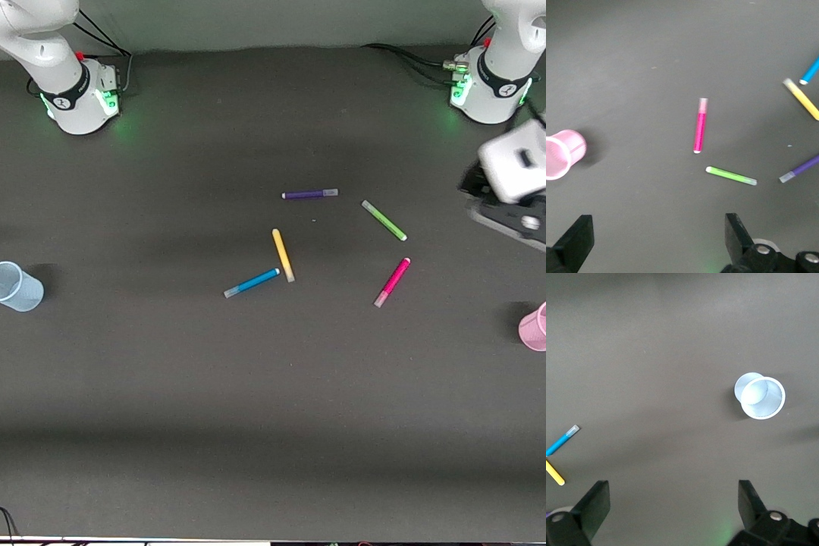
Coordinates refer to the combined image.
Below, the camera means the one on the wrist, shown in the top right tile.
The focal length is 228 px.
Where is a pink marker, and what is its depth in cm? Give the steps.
Pixel: (700, 126)
Edges: (697, 153), (704, 98)
Size in pixels = √((704 − 697)² + (153 − 98)²) = 55 px
Actual size ≈ 13.3 cm
Distance from the camera = focal length × actual size ÷ size in pixels = 228 × 13.3 ÷ 55 = 55.1 cm
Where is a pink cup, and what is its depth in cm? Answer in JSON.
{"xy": [552, 155], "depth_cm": 54.2}
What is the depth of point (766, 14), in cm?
49.3
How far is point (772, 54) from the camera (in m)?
0.513
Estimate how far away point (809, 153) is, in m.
0.571
